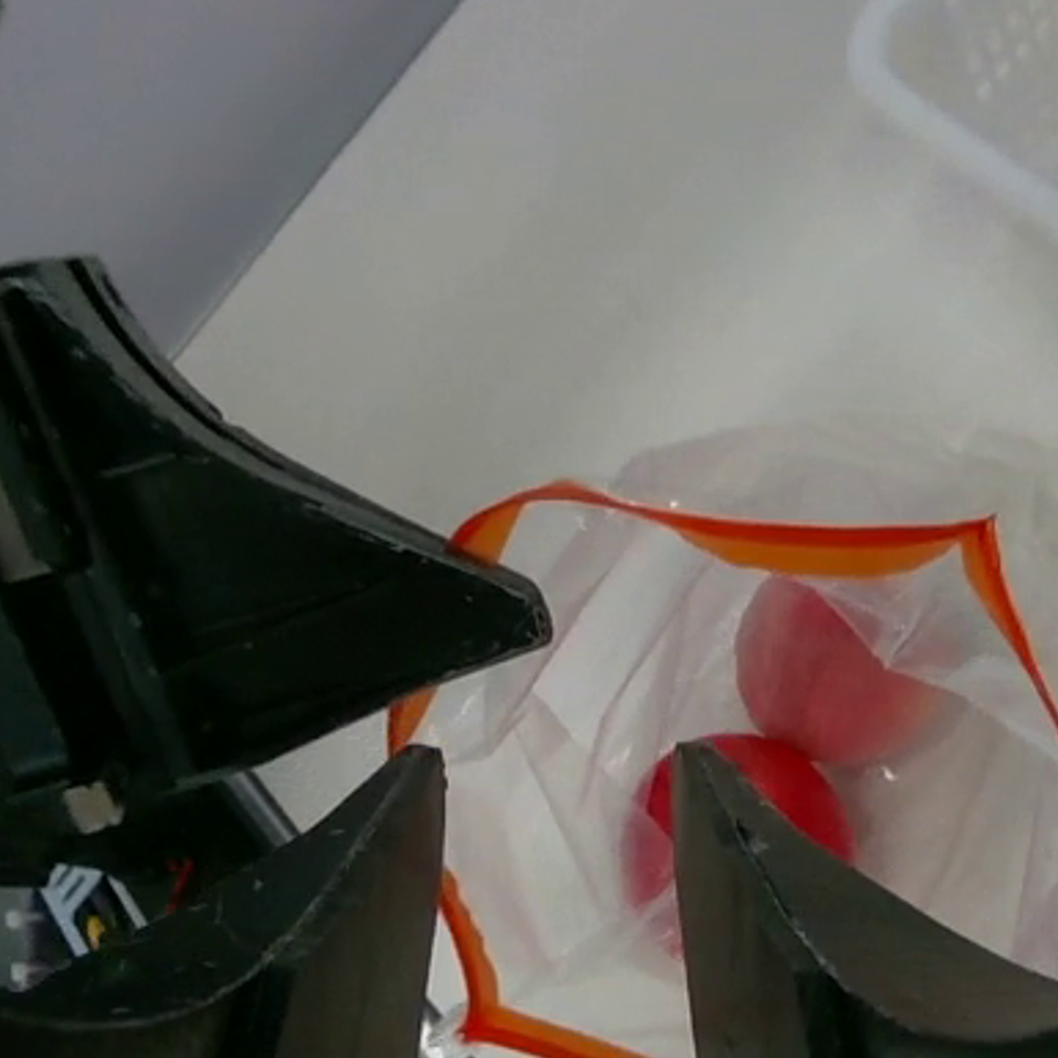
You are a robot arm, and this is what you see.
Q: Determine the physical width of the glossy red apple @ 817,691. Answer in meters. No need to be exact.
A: 0.05
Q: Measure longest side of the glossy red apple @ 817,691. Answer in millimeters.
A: 72
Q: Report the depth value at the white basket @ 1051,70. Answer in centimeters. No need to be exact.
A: 42
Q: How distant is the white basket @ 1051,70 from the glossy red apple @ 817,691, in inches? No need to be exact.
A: 11
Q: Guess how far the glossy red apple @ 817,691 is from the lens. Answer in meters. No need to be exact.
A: 0.37
